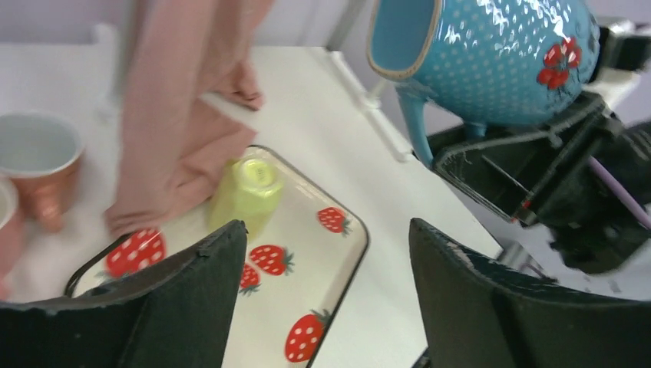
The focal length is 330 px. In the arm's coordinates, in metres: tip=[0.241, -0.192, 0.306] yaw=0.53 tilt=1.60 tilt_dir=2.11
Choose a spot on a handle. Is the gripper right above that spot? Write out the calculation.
Handle: at (46, 195)
Spot straight below the gripper: (205, 367)
Error right in the image ≈ -0.186 m
Error up in the image ≈ 0.112 m
Image right, in the arm's axes = (cos(yaw), sin(yaw)) = (cos(0.53), sin(0.53)) = (0.863, 0.506)
Image up, in the arm's axes = (-sin(yaw), cos(yaw)) = (-0.506, 0.863)
Move = error right · image right + error up · image up = -0.186 · (0.863, 0.506) + 0.112 · (-0.506, 0.863) = (-0.217, 0.003) m
Goal = tip + move = (0.241, -0.192) + (-0.217, 0.003) = (0.024, -0.189) m
Length of the move = √((-0.217)² + 0.003²) = 0.217 m
Lined up (within 0.02 m)? 0.217 ≥ 0.02, so no
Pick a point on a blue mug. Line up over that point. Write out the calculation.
Blue mug: at (491, 57)
Spot straight below the gripper: (205, 367)
Error right in the image ≈ 0.049 m
Error up in the image ≈ 0.062 m
Image right, in the arm's axes = (cos(yaw), sin(yaw)) = (cos(0.53), sin(0.53)) = (0.863, 0.506)
Image up, in the arm's axes = (-sin(yaw), cos(yaw)) = (-0.506, 0.863)
Move = error right · image right + error up · image up = 0.049 · (0.863, 0.506) + 0.062 · (-0.506, 0.863) = (0.011, 0.078) m
Goal = tip + move = (0.241, -0.192) + (0.011, 0.078) = (0.252, -0.114) m
Length of the move = √(0.011² + 0.078²) = 0.079 m
Lined up to begin with (within 0.02 m)? 0.079 ≥ 0.02, so no
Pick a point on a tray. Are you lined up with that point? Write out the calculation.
Tray: at (290, 297)
Spot straight below the gripper: (205, 367)
Error right in the image ≈ 0.090 m
Error up in the image ≈ 0.094 m
Image right, in the arm's axes = (cos(yaw), sin(yaw)) = (cos(0.53), sin(0.53)) = (0.863, 0.506)
Image up, in the arm's axes = (-sin(yaw), cos(yaw)) = (-0.506, 0.863)
Move = error right · image right + error up · image up = 0.090 · (0.863, 0.506) + 0.094 · (-0.506, 0.863) = (0.030, 0.127) m
Goal = tip + move = (0.241, -0.192) + (0.030, 0.127) = (0.271, -0.065) m
Length of the move = √(0.030² + 0.127²) = 0.130 m
Lined up (within 0.02 m)? 0.130 ≥ 0.02, so no
